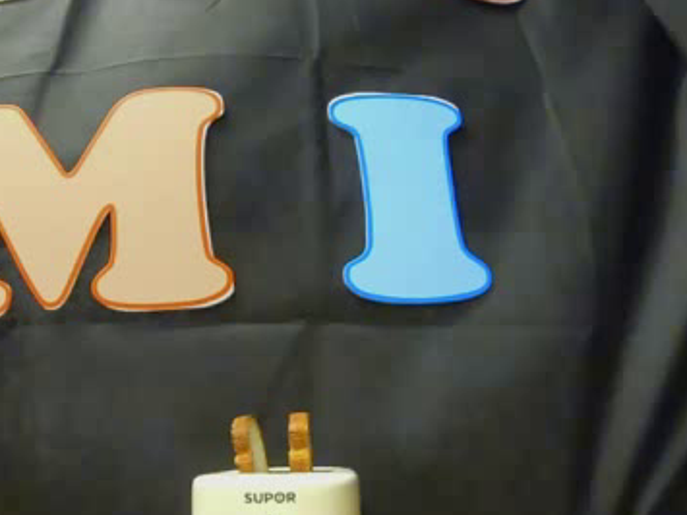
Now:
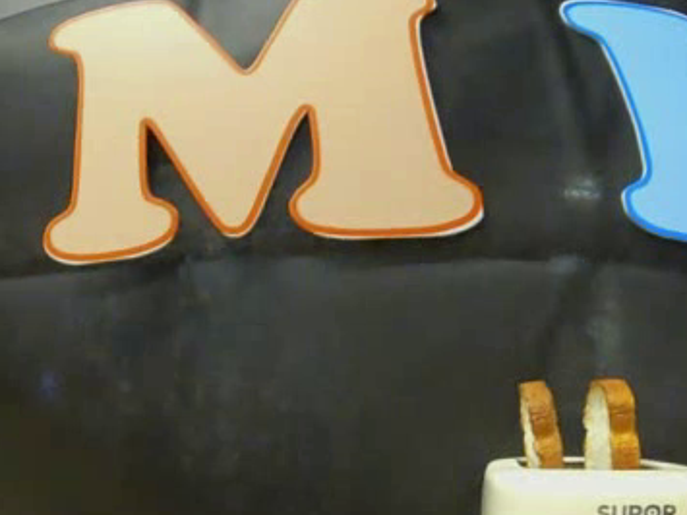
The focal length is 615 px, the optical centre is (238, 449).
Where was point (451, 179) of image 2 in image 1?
[212, 263]
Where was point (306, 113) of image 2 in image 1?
[110, 211]
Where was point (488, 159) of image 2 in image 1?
[244, 243]
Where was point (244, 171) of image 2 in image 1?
[61, 257]
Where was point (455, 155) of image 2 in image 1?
[217, 244]
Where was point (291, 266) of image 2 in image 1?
[93, 330]
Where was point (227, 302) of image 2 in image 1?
[46, 357]
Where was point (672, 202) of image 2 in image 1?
[384, 272]
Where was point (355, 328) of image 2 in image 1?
[134, 376]
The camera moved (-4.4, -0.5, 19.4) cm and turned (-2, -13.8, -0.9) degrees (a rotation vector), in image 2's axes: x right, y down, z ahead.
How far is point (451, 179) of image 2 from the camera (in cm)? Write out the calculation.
Same point in image 1: (212, 263)
Lens distortion: too large to triangulate
Depth: about 43.7 cm
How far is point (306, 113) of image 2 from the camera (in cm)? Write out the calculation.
Same point in image 1: (110, 211)
Lens distortion: too large to triangulate
Depth: about 45.9 cm
